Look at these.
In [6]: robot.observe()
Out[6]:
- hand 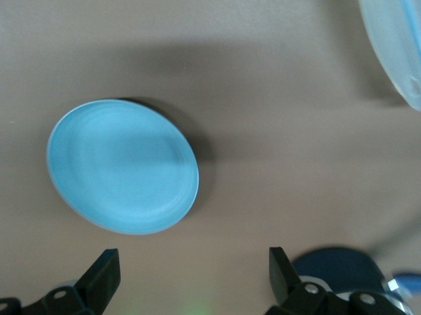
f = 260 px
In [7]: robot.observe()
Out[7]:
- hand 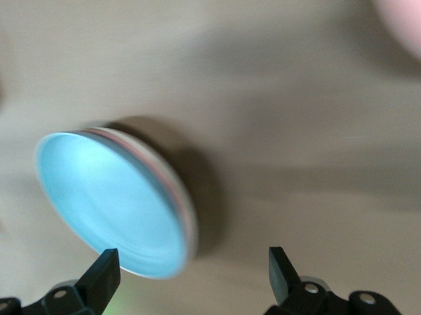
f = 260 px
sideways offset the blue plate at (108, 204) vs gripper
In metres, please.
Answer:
0.119m to the left
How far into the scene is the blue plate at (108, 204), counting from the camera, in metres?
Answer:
about 0.319m
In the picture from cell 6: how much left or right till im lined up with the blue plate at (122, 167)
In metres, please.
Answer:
0.114m to the left
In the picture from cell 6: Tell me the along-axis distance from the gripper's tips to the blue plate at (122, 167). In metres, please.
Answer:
about 0.198m
